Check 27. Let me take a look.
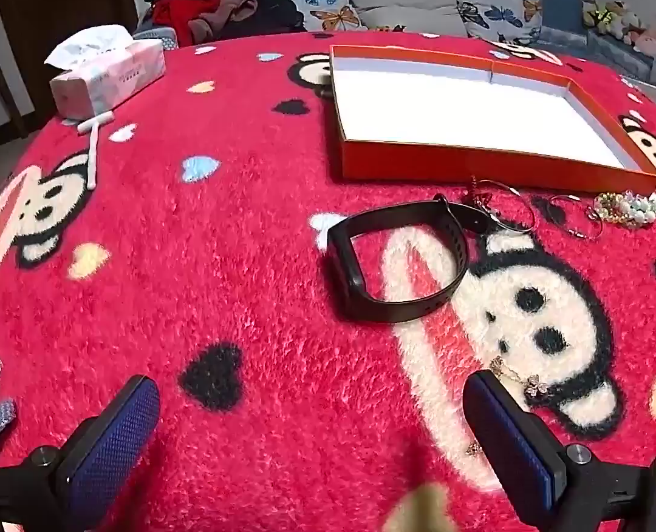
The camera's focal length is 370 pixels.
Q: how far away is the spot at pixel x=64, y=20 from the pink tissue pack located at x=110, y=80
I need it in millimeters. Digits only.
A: 2102
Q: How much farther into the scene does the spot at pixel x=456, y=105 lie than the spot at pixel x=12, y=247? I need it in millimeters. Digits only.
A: 106
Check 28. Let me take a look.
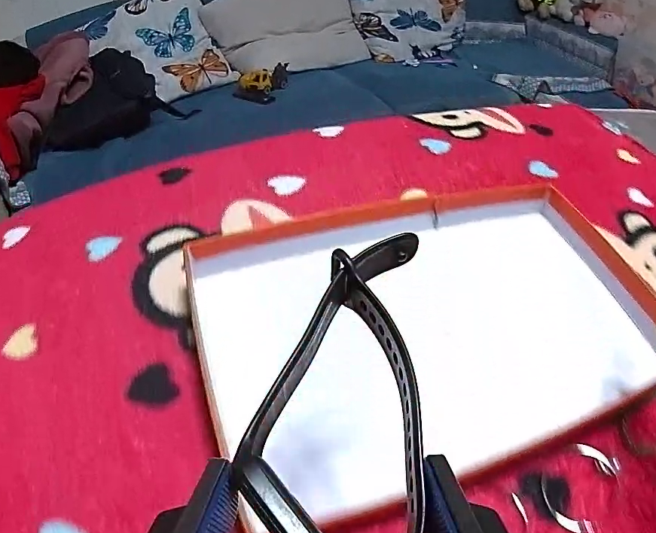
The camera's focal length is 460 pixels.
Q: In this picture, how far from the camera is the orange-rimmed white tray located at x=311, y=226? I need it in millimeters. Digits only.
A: 320
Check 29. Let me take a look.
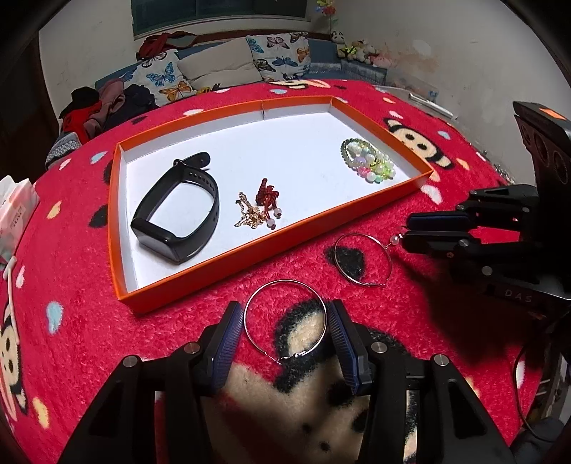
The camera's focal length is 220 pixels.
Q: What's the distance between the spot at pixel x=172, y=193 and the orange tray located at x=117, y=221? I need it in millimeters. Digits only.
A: 57
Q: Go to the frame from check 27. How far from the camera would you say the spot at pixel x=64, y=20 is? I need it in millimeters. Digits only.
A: 1413
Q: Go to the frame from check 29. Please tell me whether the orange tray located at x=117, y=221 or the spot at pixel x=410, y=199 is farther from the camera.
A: spot at pixel x=410, y=199
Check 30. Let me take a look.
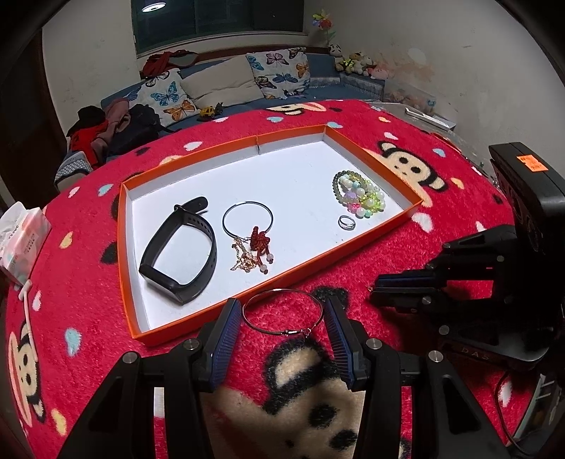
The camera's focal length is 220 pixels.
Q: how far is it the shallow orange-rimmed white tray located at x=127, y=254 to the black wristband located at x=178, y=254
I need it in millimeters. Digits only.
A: 52
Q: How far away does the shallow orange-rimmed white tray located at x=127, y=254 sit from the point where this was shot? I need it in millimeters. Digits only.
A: 164
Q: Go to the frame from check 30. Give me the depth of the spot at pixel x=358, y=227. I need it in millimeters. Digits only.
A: 214
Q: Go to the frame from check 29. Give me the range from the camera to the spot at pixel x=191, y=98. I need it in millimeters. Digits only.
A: 313
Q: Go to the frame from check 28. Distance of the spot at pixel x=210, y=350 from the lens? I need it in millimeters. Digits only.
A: 267
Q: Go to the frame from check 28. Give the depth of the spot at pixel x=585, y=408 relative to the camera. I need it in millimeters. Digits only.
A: 241
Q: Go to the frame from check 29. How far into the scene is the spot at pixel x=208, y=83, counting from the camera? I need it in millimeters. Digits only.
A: 1153
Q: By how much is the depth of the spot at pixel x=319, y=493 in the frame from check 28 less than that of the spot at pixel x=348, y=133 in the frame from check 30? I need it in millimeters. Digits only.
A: 135
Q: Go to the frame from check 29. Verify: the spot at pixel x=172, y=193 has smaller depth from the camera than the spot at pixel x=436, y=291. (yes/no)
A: No.
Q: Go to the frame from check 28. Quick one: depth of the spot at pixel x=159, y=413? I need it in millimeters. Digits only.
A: 240
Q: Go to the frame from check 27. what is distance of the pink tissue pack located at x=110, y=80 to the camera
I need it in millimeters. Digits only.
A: 316
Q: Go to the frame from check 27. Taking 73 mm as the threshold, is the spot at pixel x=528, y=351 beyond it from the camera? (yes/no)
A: Yes.
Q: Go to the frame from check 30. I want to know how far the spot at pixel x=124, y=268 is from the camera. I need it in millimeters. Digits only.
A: 147
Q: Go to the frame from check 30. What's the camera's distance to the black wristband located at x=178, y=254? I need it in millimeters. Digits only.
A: 184
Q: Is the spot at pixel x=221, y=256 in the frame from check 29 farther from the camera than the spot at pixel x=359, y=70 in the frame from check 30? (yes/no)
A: No.
